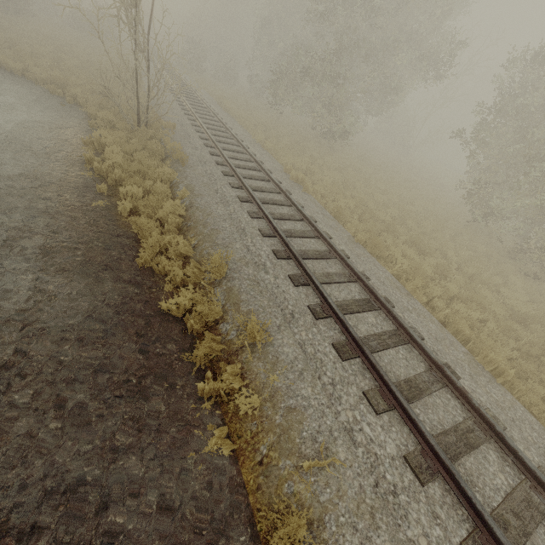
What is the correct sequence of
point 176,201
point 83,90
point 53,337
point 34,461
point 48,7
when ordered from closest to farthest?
point 34,461, point 53,337, point 176,201, point 83,90, point 48,7

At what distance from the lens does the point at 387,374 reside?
5.12m

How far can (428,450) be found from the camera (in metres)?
4.10

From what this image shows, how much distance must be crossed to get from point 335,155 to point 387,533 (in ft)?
67.1

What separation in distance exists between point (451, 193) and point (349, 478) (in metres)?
25.2

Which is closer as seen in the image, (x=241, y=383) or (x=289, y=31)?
(x=241, y=383)

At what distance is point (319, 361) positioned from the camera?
496 centimetres

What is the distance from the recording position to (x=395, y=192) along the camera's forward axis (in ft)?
56.1

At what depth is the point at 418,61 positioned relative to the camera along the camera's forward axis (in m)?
17.2

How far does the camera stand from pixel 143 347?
15.9 feet

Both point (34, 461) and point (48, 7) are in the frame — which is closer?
point (34, 461)

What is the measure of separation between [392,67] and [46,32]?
28.3 metres

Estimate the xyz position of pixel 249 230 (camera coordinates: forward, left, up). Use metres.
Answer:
(7.70, 0.66, 1.19)

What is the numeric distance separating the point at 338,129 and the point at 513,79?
9844mm

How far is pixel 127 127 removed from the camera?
1165cm

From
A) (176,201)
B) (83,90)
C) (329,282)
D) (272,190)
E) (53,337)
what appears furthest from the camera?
(83,90)

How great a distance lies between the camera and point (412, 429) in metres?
4.30

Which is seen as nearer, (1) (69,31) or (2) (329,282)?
(2) (329,282)

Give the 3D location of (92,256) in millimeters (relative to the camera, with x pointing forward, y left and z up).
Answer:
(6129, 4051, 354)

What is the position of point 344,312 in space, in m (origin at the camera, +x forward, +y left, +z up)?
(6.06, -1.60, -0.88)

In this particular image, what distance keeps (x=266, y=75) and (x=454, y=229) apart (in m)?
30.6

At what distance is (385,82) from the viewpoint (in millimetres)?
19188

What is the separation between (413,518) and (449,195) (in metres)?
24.5
